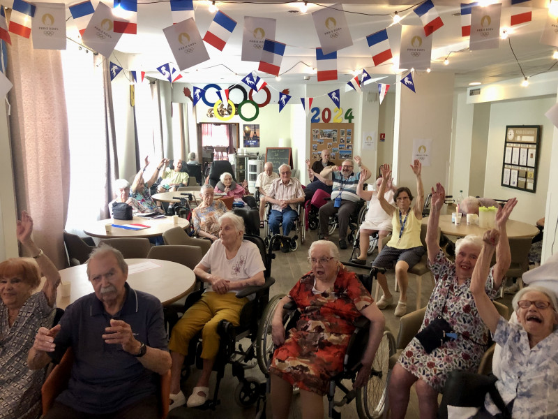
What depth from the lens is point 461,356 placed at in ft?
7.43

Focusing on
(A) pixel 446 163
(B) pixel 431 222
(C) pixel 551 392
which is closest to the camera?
(C) pixel 551 392

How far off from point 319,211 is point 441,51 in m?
2.90

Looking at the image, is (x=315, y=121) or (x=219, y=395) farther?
(x=315, y=121)

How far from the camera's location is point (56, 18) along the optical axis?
3.12 metres

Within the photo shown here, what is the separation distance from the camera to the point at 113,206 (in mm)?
4984

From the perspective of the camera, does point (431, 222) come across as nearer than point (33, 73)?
Yes

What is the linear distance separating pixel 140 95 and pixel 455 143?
7.66m

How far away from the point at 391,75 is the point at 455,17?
10.7 feet

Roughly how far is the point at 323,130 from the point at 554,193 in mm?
6536

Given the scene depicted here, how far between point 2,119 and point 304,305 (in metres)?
2.71

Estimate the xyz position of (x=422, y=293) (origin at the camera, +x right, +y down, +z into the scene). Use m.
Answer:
(1.58, 0.93, 4.83)

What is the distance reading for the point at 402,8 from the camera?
407cm

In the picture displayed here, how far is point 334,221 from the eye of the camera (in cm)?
738

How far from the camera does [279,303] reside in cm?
262

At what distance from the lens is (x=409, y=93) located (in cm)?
691

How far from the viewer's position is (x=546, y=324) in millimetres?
1923

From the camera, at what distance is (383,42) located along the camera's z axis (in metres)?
5.44

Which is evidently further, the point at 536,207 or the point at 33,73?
the point at 536,207

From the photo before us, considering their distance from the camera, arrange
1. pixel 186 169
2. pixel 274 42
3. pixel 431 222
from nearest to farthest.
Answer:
1. pixel 431 222
2. pixel 274 42
3. pixel 186 169

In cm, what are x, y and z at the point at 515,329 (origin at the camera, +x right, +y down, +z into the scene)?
(106, 54, 197)

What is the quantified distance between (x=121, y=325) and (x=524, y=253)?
12.1 feet

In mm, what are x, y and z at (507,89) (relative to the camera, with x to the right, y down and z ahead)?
(4399, -2303, 8438)
